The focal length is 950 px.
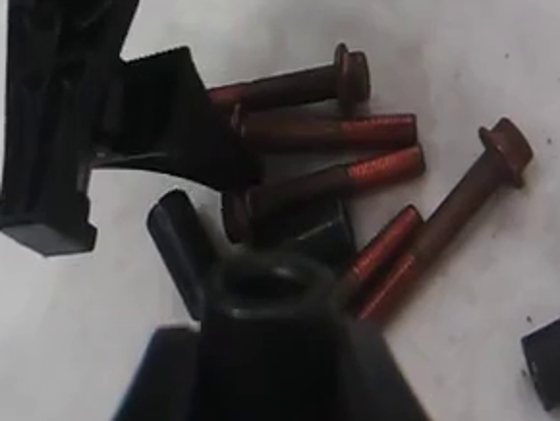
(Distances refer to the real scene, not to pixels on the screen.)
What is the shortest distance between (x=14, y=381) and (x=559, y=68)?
0.204 meters

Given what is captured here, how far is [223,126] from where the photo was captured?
0.280 metres

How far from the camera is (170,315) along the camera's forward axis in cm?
31.4

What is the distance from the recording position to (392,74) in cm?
31.9

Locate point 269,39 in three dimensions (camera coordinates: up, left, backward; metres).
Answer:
(0.061, 0.004, -0.335)

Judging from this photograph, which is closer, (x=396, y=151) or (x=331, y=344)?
(x=331, y=344)

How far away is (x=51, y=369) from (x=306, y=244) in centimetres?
9.3

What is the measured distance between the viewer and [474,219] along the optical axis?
0.972 ft

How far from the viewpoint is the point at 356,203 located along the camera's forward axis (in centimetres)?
30.8

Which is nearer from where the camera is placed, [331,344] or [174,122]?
[331,344]

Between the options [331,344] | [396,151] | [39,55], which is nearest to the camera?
[331,344]

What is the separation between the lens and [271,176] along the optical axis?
12.37 inches

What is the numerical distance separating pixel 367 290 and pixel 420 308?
0.017 meters

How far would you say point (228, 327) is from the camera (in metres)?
0.104

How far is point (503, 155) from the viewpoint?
11.14 inches

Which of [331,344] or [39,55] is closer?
[331,344]

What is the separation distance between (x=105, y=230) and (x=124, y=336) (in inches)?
1.48

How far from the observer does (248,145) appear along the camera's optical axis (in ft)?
0.999

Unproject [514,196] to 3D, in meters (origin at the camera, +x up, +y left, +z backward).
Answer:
(0.005, -0.073, -0.295)

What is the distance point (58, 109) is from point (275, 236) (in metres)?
0.111

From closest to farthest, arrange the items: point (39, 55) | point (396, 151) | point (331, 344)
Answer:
point (331, 344)
point (39, 55)
point (396, 151)

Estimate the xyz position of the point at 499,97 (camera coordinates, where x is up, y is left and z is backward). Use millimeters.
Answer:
(37, -71, -306)

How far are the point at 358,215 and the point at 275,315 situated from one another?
20.4 cm
